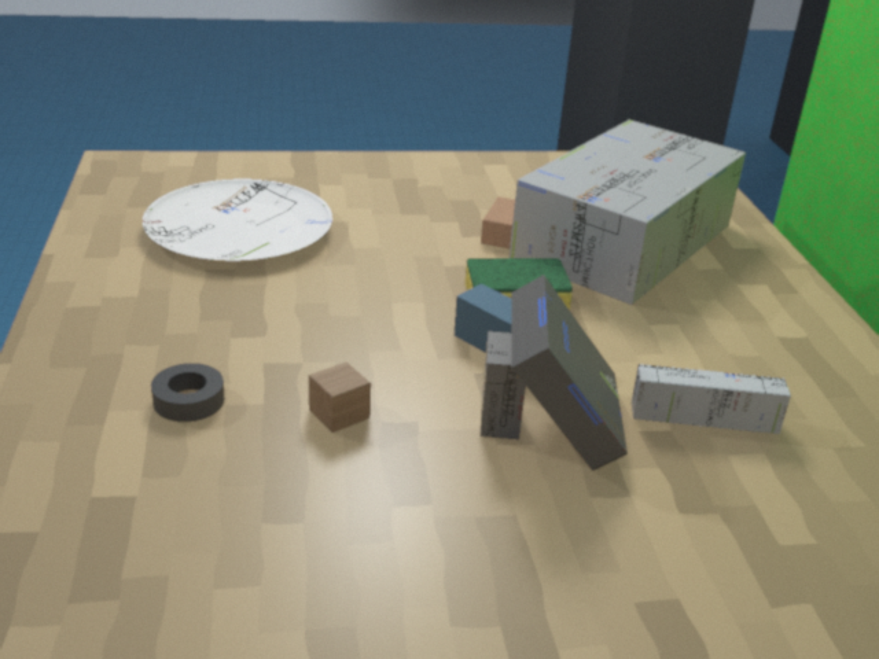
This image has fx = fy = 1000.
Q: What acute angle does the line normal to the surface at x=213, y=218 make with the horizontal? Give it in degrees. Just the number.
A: 90
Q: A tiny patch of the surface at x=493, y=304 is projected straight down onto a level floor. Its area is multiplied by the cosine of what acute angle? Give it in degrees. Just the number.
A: 0
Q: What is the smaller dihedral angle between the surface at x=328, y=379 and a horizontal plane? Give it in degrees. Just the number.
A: 0
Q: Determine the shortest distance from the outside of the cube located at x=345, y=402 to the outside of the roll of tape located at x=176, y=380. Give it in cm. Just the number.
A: 7.2
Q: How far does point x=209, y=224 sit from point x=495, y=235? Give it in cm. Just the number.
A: 32.1
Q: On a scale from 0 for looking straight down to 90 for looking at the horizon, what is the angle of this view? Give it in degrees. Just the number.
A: 58
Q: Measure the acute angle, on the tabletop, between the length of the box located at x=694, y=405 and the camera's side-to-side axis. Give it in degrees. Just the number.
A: 6
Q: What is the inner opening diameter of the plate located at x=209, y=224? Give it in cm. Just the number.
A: 20.1
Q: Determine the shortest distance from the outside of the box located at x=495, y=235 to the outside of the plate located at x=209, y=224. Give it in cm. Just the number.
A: 16.8
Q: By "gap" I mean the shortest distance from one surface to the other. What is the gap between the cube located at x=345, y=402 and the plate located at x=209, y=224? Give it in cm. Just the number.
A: 23.9
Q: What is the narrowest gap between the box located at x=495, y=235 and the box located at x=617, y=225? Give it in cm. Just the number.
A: 1.1
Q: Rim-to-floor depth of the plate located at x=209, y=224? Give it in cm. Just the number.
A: 1.4
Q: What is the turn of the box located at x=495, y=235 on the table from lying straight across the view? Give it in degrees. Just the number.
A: 73
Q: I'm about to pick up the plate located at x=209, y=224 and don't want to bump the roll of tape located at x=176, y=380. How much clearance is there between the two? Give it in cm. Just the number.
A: 19.4
